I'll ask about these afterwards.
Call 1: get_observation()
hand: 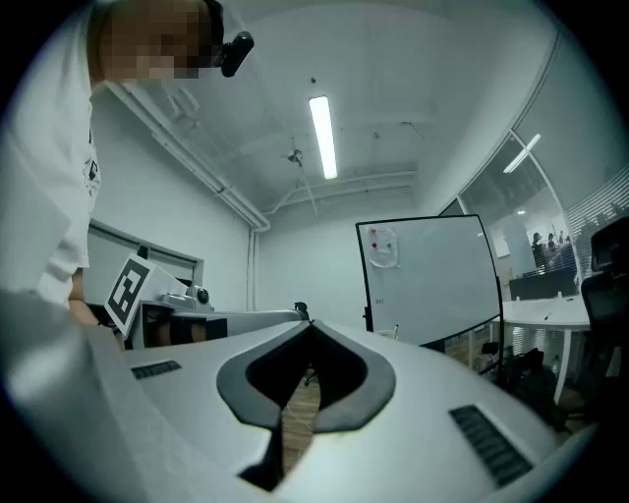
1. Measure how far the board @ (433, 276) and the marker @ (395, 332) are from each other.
0.48m
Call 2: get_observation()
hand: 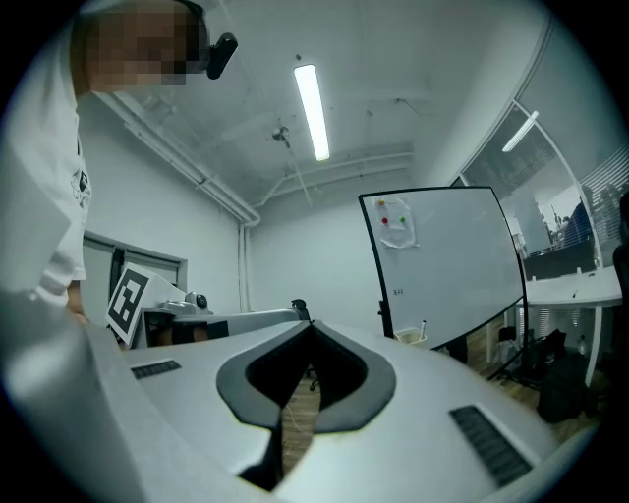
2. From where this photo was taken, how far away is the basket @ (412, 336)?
0.54m
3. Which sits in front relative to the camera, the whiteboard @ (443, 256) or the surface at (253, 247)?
the whiteboard @ (443, 256)
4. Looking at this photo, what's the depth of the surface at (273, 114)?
1.64m
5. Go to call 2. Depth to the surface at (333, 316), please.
2.38m
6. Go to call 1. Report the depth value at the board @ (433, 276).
0.85m
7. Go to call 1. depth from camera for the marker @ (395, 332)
0.73m
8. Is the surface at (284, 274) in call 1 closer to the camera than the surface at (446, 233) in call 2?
no
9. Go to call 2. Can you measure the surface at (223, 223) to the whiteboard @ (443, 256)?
2.96m
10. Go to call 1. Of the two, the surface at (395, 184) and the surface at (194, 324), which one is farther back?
the surface at (395, 184)
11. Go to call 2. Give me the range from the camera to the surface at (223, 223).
2.41m
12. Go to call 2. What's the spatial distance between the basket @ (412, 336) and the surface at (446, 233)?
0.59m
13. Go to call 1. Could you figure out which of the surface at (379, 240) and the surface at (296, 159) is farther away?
the surface at (296, 159)
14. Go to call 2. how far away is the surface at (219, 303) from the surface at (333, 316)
1.84m
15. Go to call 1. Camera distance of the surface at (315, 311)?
2.66m
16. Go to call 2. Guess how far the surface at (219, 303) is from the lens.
1.94m
